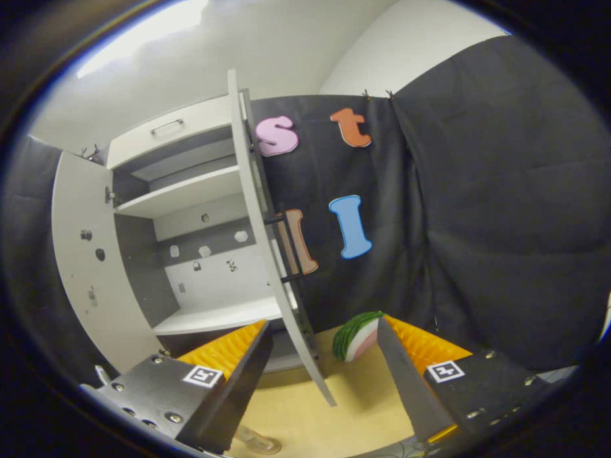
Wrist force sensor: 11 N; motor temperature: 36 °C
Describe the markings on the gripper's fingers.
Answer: Each finger has a square black-and-white marker on it.
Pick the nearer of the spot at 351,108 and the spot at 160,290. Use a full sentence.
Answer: In the comparison between the spot at 351,108 and the spot at 160,290, the closer to the camera is the spot at 160,290.
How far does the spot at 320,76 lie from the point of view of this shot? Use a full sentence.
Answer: Looking through the camera, the spot at 320,76 is about 74in away.
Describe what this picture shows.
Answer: A wide-angle view past two gripper fingers shows a white and grey cabinet with its doors open, dark cloth with colourful letter shapes on it, and a green, white and pink object on a yellowish surface.
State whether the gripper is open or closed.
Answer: The gripper is open.
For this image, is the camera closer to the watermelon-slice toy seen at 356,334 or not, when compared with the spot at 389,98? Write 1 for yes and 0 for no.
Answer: 1
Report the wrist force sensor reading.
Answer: The wrist force sensor reads 11 N.
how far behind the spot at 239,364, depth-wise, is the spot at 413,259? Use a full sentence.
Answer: The spot at 413,259 is more remote from the camera than the spot at 239,364 by 36in.
